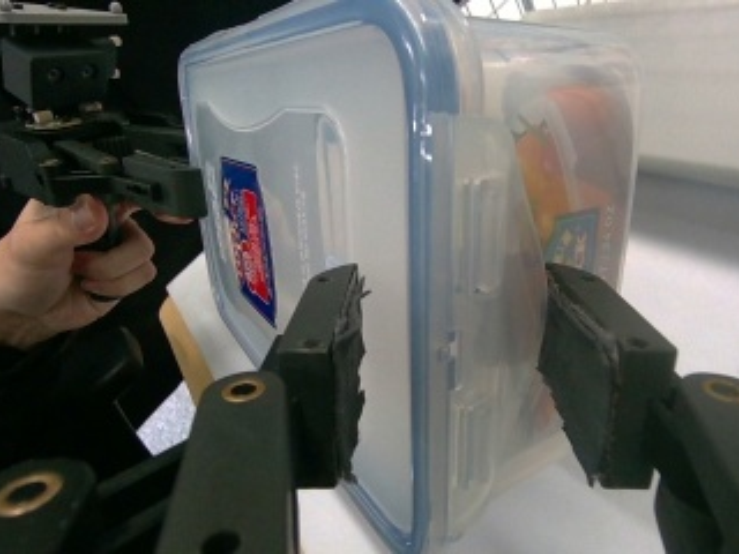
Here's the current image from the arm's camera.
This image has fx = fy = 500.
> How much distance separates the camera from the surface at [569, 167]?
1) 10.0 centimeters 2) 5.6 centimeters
1)
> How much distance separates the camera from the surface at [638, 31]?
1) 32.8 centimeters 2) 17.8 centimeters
1)
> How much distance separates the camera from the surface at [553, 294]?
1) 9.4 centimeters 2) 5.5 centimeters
1)
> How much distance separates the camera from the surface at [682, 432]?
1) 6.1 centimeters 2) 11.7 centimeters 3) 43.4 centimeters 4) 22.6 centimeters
1)
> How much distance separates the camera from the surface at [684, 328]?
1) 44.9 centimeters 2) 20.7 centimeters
2)
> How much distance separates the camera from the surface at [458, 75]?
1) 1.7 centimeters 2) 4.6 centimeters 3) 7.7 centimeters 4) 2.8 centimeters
3)
